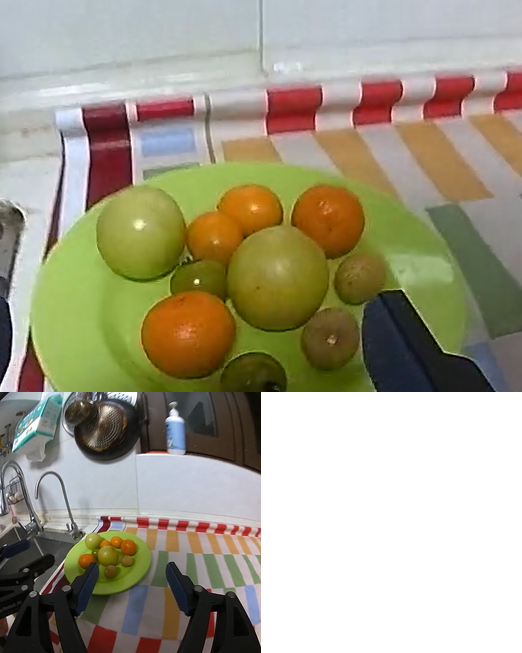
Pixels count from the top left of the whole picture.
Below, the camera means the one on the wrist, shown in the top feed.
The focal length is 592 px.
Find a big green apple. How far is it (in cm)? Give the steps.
Location: (141, 232)
Endpoints: (141, 185), (141, 281)
Apparent span = 281 − 185 = 96 px
Physical span ≈ 5.1 cm
Distance from the camera = focal length × physical span ÷ apparent span = 592 × 5.1 ÷ 96 = 31.4 cm
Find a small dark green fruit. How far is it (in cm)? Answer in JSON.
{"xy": [254, 383], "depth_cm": 22.6}
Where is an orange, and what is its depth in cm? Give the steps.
Location: (189, 333)
Endpoints: (149, 360), (227, 311)
Apparent span = √((227 − 149)² + (360 − 311)²) = 92 px
Physical span ≈ 4.1 cm
Distance from the camera = focal length × physical span ÷ apparent span = 592 × 4.1 ÷ 92 = 26.4 cm
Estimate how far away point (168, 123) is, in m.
0.438
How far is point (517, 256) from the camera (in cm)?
31.3
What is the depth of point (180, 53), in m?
0.437
